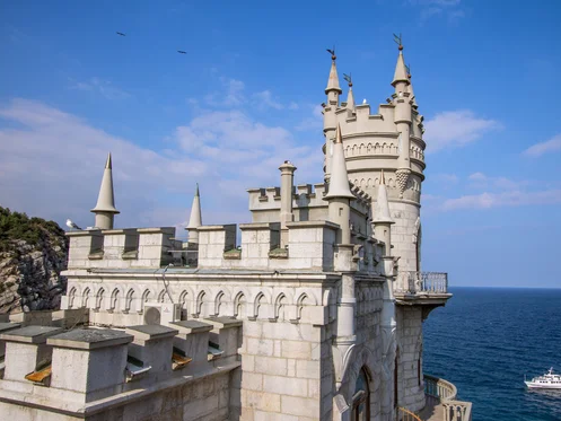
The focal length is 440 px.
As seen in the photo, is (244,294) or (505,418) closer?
(244,294)

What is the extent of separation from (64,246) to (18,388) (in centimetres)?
4716

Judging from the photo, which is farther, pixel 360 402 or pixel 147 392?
pixel 360 402

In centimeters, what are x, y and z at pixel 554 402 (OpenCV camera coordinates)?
(2699, 1888, 4207)

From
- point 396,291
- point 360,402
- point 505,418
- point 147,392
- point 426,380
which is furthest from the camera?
point 505,418

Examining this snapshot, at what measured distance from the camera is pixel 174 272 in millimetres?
10280

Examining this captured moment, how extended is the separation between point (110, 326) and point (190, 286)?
277 cm

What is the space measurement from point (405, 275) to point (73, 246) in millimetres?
14091

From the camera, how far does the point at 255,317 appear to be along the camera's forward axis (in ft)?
30.2

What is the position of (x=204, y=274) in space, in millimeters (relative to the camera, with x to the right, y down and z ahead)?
(-1685, 1440, 9889)

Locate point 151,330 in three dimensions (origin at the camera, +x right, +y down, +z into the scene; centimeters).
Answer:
(-205, 192, 711)

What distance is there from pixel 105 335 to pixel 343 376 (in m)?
5.17

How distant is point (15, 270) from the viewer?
38.5 metres

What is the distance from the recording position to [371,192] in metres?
20.6

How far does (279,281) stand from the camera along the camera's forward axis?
900 cm

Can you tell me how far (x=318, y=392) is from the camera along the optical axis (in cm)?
847

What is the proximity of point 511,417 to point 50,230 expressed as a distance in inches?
1946

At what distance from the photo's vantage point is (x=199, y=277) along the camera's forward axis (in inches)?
392

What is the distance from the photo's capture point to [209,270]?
9924 millimetres

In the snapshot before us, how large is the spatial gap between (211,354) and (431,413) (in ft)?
53.8

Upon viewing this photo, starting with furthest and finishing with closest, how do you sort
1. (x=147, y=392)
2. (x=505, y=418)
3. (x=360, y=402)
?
(x=505, y=418), (x=360, y=402), (x=147, y=392)

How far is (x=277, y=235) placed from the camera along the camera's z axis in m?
9.77

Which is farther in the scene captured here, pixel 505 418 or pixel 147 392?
pixel 505 418
